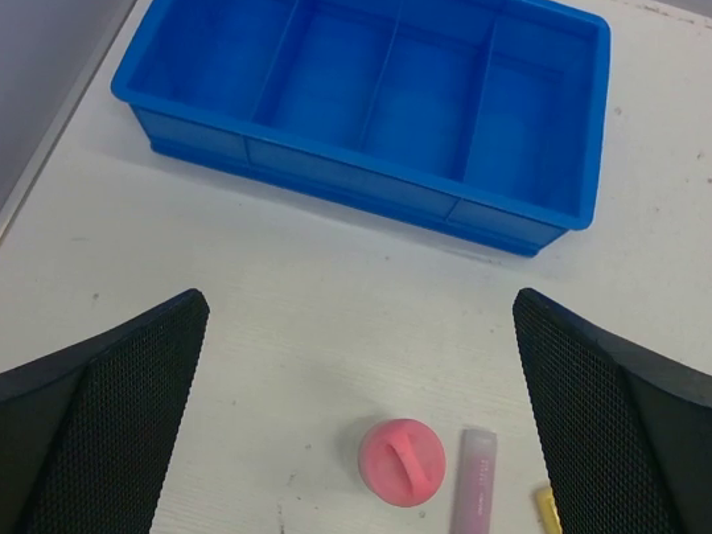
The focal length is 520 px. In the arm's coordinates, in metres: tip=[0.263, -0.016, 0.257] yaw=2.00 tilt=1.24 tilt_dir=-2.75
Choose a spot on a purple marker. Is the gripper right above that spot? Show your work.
Purple marker: pixel (472, 516)
Where the gripper would land: (326, 406)
Error right in the image ≈ 0.102 m
Error up in the image ≈ -0.072 m
Image right, in the arm's axes = (cos(yaw), sin(yaw)) = (cos(2.00), sin(2.00)) = (-0.416, 0.909)
Image up, in the arm's axes = (-sin(yaw), cos(yaw)) = (-0.909, -0.416)
Move = error right × image right + error up × image up = 0.102 × (-0.416, 0.909) + (-0.072) × (-0.909, -0.416) = (0.023, 0.123) m
Goal = tip + move = (0.263, -0.016) + (0.023, 0.123) = (0.286, 0.107) m
Distance to move = √(0.023² + 0.123²) = 0.125 m
Lined up (within 0.02 m)? 0.125 ≥ 0.02, so no
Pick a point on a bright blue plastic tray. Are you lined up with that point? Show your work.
Bright blue plastic tray: pixel (301, 60)
Where the gripper would land: (326, 406)
Error right in the image ≈ -0.035 m
Error up in the image ≈ 0.296 m
Image right, in the arm's axes = (cos(yaw), sin(yaw)) = (cos(2.00), sin(2.00)) = (-0.416, 0.909)
Image up, in the arm's axes = (-sin(yaw), cos(yaw)) = (-0.909, -0.416)
Move = error right × image right + error up × image up = -0.035 × (-0.416, 0.909) + 0.296 × (-0.909, -0.416) = (-0.255, -0.155) m
Goal = tip + move = (0.263, -0.016) + (-0.255, -0.155) = (0.008, -0.171) m
Distance to move = √((-0.255)² + (-0.155)²) = 0.298 m
Lined up (within 0.02 m)? 0.298 ≥ 0.02, so no
